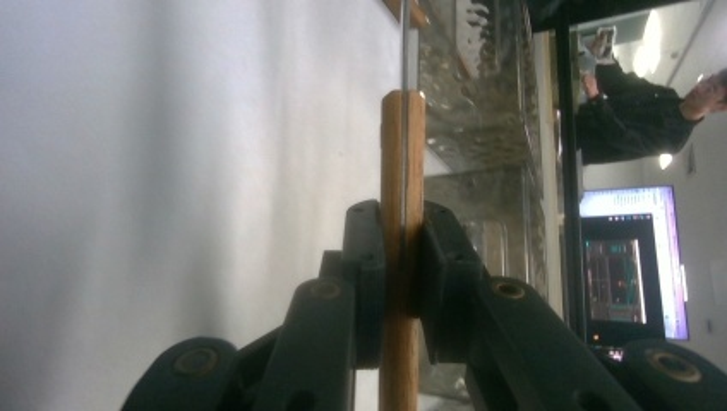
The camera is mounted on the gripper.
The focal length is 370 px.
How far does the camera sit from the wooden handle located at 402,213 (mm)? Format: JSON
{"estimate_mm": 91}
Check if the spot at pixel 333,189 is closer to camera than the spot at pixel 618,185. Format: JSON
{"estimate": true}
The spot at pixel 38,33 and the spot at pixel 660,201: which is further from the camera? Format: JSON
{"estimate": "spot at pixel 660,201"}
Answer this for the image: the spot at pixel 657,196 closer to the camera than the spot at pixel 602,303? Format: JSON
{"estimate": false}
how far apart the wooden handle located at 402,213 and the spot at pixel 333,189
[mm] Format: JSON
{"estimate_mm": 90}
For this image, is the spot at pixel 503,204 less than 400mm away from the camera? Format: JSON
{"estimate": true}
